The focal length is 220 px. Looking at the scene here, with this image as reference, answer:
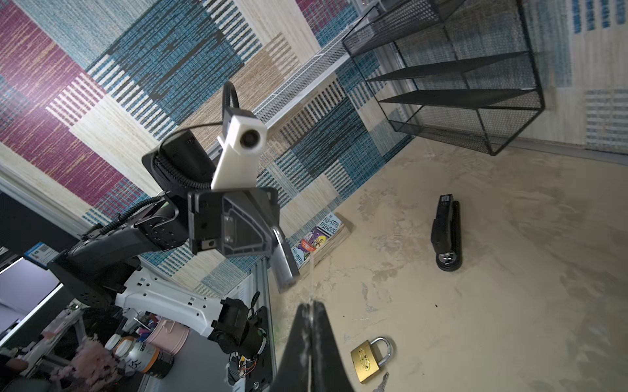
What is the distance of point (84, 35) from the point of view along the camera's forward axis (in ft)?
1.731

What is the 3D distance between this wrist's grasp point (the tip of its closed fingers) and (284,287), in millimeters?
83

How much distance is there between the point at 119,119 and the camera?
59.8 cm

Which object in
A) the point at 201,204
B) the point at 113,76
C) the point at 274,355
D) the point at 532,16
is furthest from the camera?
the point at 113,76

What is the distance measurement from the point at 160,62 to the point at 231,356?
736 millimetres

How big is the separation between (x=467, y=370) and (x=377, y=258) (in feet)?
0.789

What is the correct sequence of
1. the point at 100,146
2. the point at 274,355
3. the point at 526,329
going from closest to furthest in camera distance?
the point at 526,329
the point at 274,355
the point at 100,146

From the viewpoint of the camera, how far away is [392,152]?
2.750ft

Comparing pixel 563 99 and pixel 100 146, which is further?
pixel 100 146

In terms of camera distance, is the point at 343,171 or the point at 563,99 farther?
the point at 343,171

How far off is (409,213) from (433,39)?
40.3 centimetres

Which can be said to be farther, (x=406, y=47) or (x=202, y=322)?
(x=406, y=47)

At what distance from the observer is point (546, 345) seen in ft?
0.897

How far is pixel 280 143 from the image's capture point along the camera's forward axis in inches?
28.71

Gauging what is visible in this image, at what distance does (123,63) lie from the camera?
0.562 meters

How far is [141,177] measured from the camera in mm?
658

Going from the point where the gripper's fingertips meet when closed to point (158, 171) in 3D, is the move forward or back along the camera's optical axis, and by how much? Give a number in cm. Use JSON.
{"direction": "forward", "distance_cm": 16.8}

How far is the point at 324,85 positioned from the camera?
2.317 ft

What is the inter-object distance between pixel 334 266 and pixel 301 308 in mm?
526

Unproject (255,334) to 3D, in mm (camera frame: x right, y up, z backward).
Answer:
(-135, -325, -541)

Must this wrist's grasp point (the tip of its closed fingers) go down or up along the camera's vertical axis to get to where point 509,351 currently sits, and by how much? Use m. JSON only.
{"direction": "down", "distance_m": 0.143}

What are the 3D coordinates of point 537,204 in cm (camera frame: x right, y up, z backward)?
(39.7, -1.7, -38.6)

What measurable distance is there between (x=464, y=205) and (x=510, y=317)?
21.9cm

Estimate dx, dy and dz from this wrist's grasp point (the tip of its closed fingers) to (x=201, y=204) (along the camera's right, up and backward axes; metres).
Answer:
(-0.109, 0.040, -0.129)

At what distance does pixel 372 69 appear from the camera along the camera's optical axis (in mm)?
725

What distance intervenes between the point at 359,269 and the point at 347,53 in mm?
536

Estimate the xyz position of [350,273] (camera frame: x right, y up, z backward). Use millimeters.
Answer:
(96, -184, -541)
